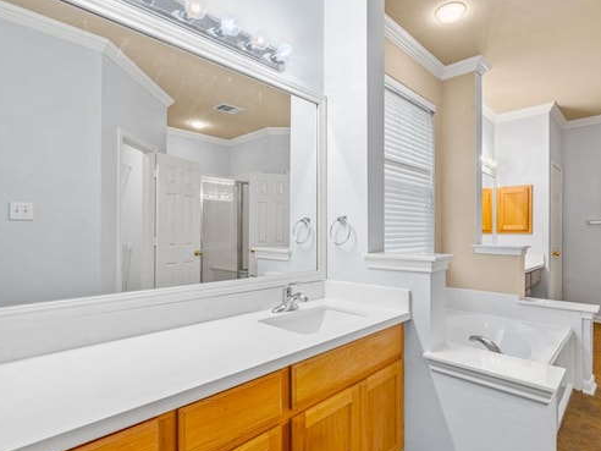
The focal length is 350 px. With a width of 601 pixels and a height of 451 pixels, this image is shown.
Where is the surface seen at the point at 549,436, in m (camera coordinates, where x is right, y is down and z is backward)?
(0.91, 0.77, -1.19)

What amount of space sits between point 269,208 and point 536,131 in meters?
3.89

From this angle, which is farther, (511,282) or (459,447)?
(511,282)

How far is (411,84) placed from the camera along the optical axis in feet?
9.52

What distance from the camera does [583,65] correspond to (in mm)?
3015

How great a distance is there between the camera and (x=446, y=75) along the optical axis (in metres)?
3.26

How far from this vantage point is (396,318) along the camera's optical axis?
1566mm

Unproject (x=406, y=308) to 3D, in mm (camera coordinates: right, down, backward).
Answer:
(514, 400, -1655)

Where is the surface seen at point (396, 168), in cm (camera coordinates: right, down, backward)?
(79, -47, -281)

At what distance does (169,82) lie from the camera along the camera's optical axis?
1525 mm

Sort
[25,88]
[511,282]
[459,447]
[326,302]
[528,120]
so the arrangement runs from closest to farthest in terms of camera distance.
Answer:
[25,88] → [459,447] → [326,302] → [511,282] → [528,120]

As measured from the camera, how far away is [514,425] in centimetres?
128

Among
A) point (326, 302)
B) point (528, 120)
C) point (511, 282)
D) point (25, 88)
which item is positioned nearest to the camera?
point (25, 88)

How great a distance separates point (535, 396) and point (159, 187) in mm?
1650

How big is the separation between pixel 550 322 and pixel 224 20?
9.61 feet

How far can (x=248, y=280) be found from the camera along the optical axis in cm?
172

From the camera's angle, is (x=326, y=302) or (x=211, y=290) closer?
(x=211, y=290)

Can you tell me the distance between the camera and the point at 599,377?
2.64 metres

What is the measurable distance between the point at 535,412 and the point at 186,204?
1603 mm

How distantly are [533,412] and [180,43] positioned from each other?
6.52 ft

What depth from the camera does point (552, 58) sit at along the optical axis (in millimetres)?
2917

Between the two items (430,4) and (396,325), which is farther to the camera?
(430,4)

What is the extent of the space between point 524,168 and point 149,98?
433 centimetres
